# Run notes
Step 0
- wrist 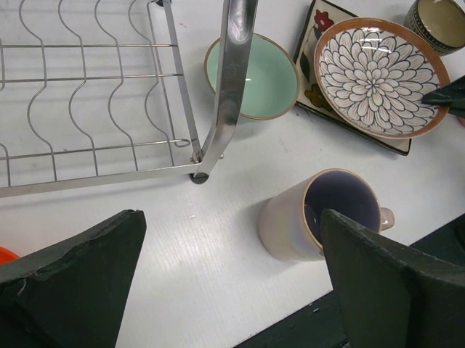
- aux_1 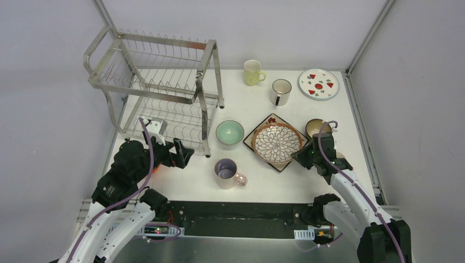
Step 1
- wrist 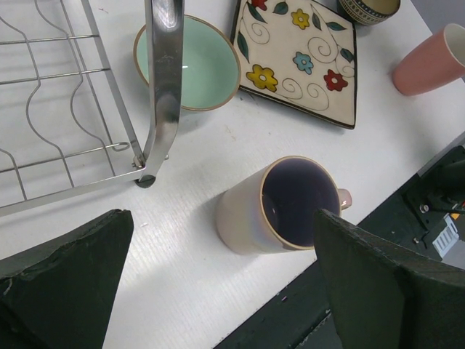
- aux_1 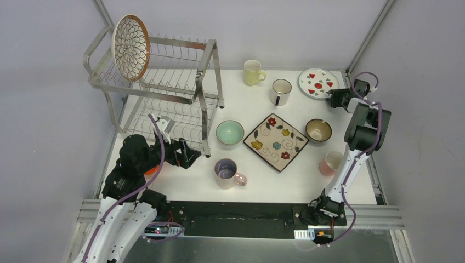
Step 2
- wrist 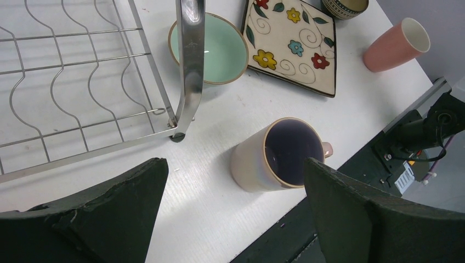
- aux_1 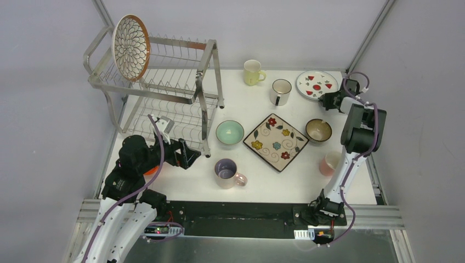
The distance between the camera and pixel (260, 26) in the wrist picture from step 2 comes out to 462 mm.
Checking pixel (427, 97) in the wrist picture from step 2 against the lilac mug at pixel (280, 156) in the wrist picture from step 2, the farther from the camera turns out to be pixel (427, 97) in the wrist picture from step 2.
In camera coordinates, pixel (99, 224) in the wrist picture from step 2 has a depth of 79 mm.
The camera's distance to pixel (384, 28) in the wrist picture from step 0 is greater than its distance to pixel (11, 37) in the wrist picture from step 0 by 112 mm.
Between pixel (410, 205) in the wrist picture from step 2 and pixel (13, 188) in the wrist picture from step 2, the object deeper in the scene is pixel (13, 188) in the wrist picture from step 2.
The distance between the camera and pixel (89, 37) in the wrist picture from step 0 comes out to 402 mm.
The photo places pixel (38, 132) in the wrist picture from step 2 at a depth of 295 mm.
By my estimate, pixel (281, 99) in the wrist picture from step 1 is 432 mm from the camera.
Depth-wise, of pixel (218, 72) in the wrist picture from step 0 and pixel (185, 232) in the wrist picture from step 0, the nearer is pixel (218, 72) in the wrist picture from step 0.
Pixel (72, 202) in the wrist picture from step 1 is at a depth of 317 mm.
